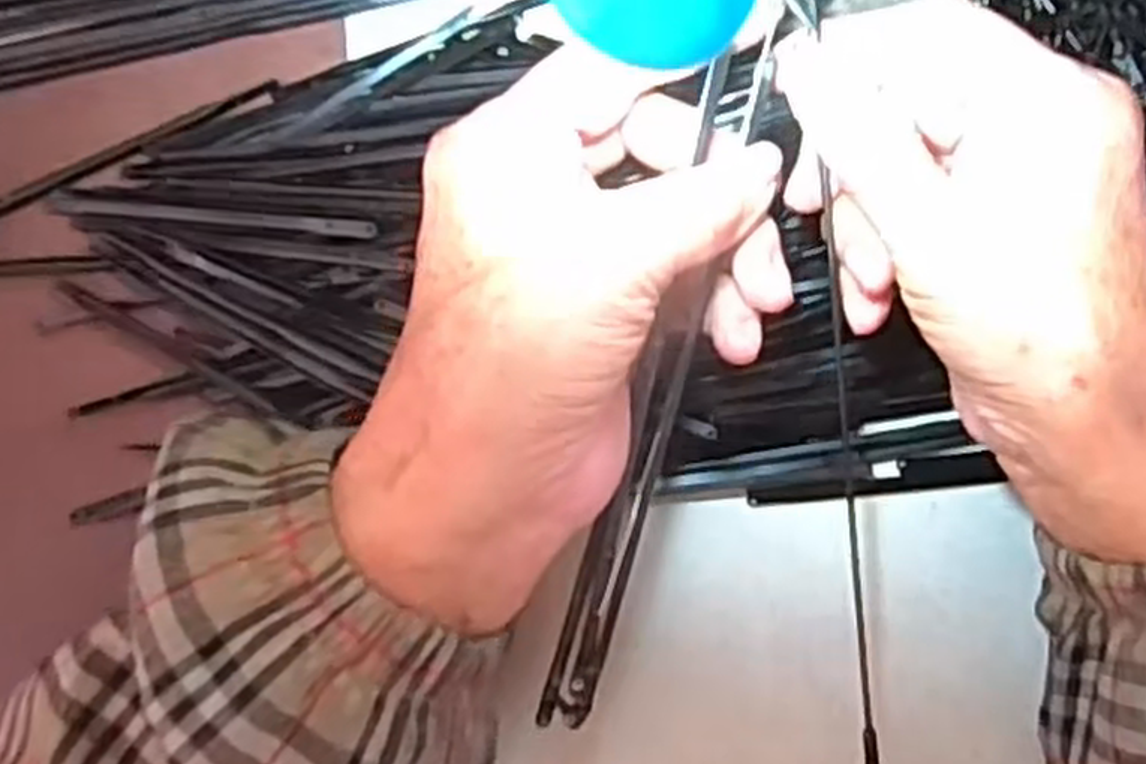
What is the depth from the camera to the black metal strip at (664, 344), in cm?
27.5
